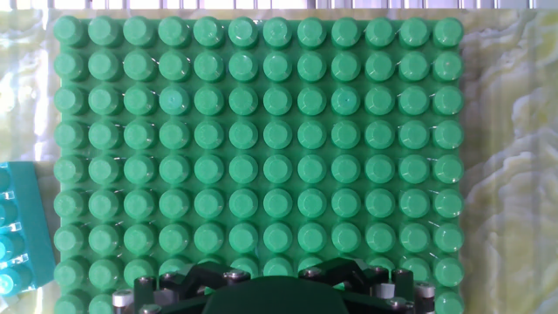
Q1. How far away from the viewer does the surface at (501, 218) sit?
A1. 43.1 centimetres

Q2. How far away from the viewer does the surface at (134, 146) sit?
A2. 36.3 centimetres

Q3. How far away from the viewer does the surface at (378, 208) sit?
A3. 36.5 centimetres

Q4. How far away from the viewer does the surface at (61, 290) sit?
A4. 37.0 centimetres

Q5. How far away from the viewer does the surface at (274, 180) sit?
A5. 36.4 centimetres

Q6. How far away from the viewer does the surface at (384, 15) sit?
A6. 42.9 centimetres

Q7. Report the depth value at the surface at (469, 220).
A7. 43.0 centimetres

